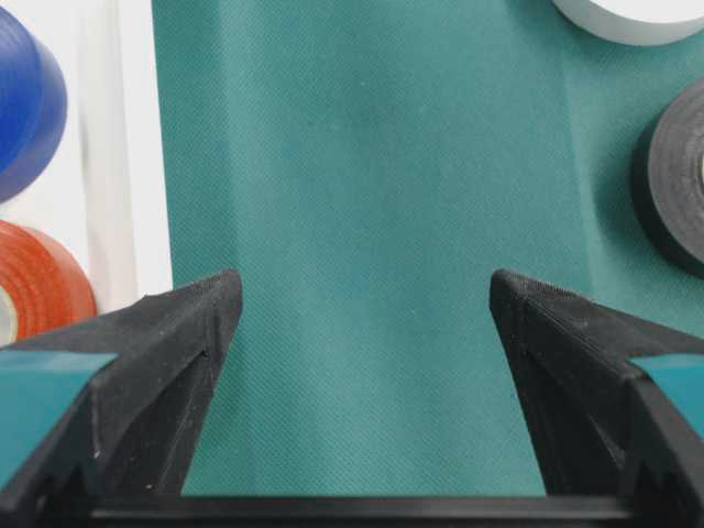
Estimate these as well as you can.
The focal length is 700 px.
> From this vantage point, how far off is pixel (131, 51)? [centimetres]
21.0 cm
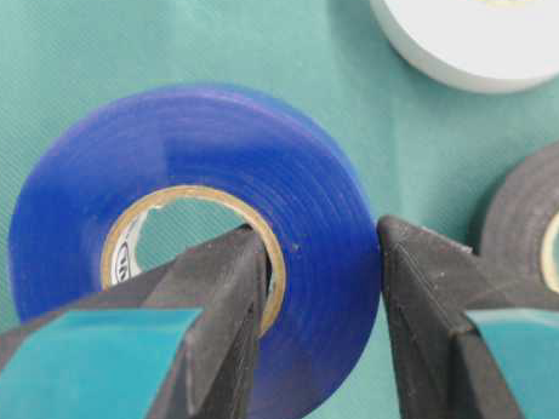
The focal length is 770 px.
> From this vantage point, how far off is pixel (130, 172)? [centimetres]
13.3 cm
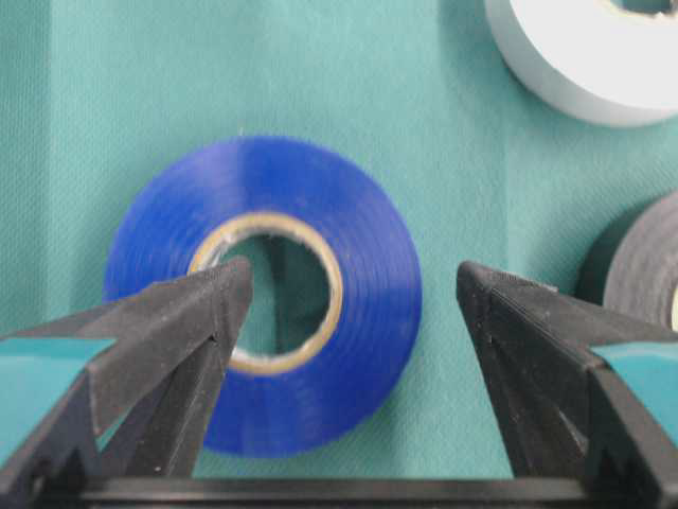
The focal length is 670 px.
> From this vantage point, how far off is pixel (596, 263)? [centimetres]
16.9 cm
